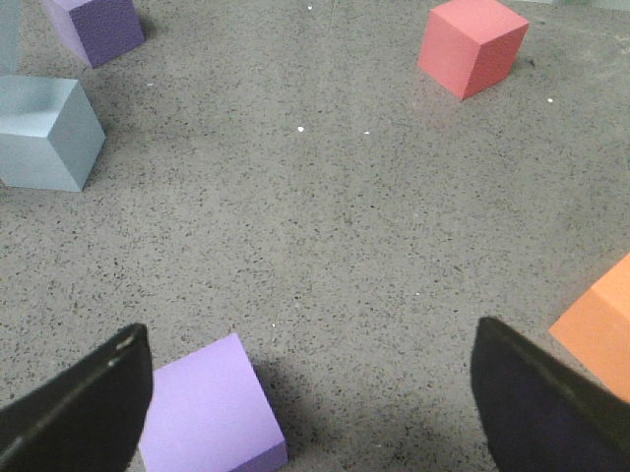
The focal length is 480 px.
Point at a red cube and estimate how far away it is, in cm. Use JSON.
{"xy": [473, 36], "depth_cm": 40.9}
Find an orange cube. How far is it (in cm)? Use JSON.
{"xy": [594, 328], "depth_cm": 28.7}
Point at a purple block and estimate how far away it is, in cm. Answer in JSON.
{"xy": [211, 422], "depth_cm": 22.9}
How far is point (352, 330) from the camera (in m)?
0.320
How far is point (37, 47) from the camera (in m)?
0.482
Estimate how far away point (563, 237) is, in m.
0.367
